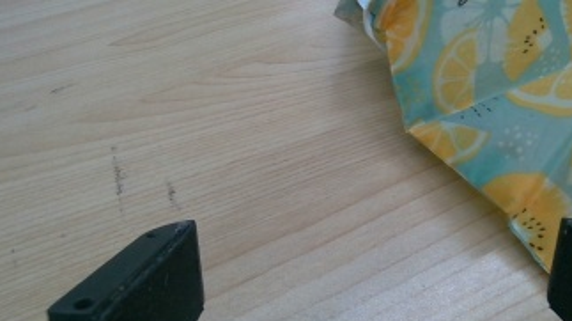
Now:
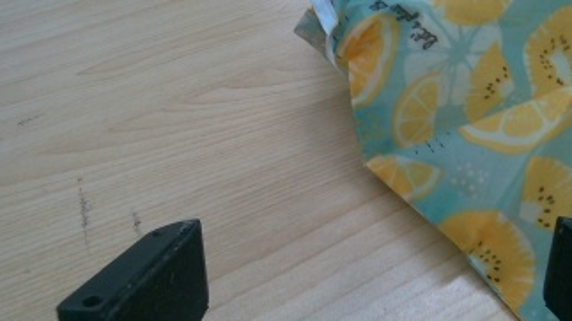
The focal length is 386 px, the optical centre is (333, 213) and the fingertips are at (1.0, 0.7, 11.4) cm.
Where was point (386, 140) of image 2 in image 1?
[428, 104]
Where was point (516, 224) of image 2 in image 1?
[563, 190]
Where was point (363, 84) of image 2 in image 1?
[401, 49]
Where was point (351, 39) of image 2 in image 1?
[387, 8]
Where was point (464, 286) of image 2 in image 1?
[507, 266]
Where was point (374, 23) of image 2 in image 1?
out of view
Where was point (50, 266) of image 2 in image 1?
[86, 232]
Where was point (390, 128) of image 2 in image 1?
[431, 90]
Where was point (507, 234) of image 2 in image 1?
[553, 201]
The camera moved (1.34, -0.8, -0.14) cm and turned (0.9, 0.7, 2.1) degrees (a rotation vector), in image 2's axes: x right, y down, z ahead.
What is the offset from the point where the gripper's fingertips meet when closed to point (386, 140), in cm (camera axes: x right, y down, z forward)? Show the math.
Match in image 1: (428, 104)
Lens distortion: small
With the camera's turn undone = (428, 104) rotated by (-0.9, -0.7, -2.1) degrees = (419, 108)
Shift in x = 419 - 386 = 33 px
Pixels from centre = 419 - 333 = 86 px
Depth = (focal length * move right - pixels from centre * move ahead) / shift = (386 * 1.34 - 86 * (-0.14)) / 33 = (517.24 - (-12.04)) / 33 = 529.28 / 33 = 16.0 cm
Right of the camera = (x - centre x) * depth / focal length = (386 - 333) * 16.0 / 386 = 2.2 cm
Down from the camera = (y - centre y) * depth / focal length = (140 - 213) * 16.0 / 386 = -3.0 cm
Offset = (right, down, depth) - fingertips = (2.2, -3.0, 16.0) - (1.0, 0.7, 11.4) = (1.2, -3.7, 4.6) cm
If I closed now, would that point be between the fingertips? no
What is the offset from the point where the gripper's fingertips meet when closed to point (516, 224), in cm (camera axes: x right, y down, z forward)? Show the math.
Match in image 1: (563, 190)
Lens distortion: small
With the camera's turn undone = (563, 190) rotated by (-0.9, -0.7, -2.1) degrees = (556, 188)
Shift in x = 556 - 516 = 40 px
Pixels from centre = 556 - 333 = 223 px
Depth = (focal length * move right - pixels from centre * move ahead) / shift = (386 * 1.34 - 223 * (-0.14)) / 40 = (517.24 - (-31.22)) / 40 = 548.46 / 40 = 13.7 cm
Right of the camera = (x - centre x) * depth / focal length = (516 - 333) * 13.7 / 386 = 6.5 cm
Down from the camera = (y - centre y) * depth / focal length = (224 - 213) * 13.7 / 386 = 0.4 cm
Offset = (right, down, depth) - fingertips = (6.5, 0.4, 13.7) - (1.0, 0.7, 11.4) = (5.5, -0.3, 2.3) cm
If I closed now, would that point be between the fingertips? no
